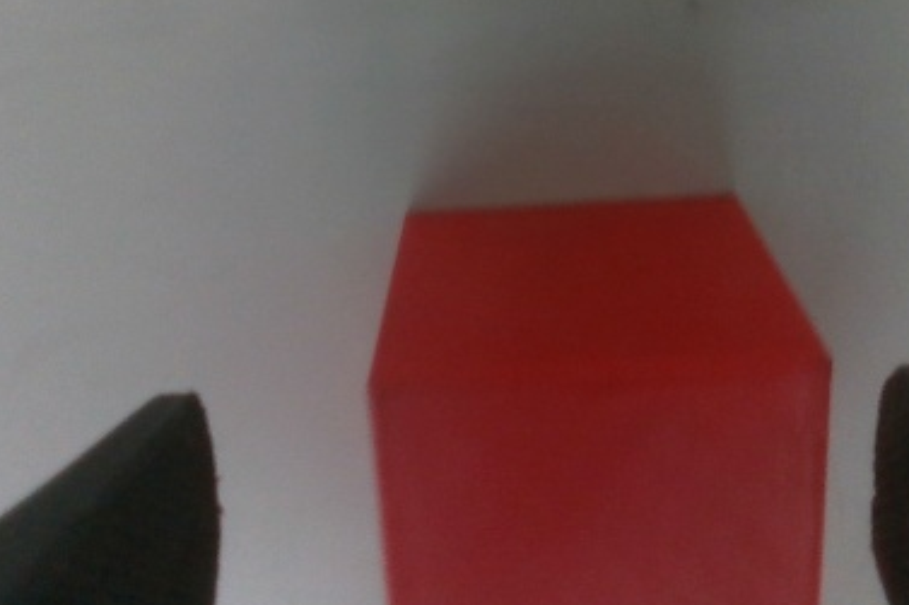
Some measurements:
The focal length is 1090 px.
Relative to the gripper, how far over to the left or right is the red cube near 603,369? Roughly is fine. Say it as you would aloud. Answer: Five millimetres right.
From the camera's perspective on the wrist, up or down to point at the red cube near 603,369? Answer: Up.
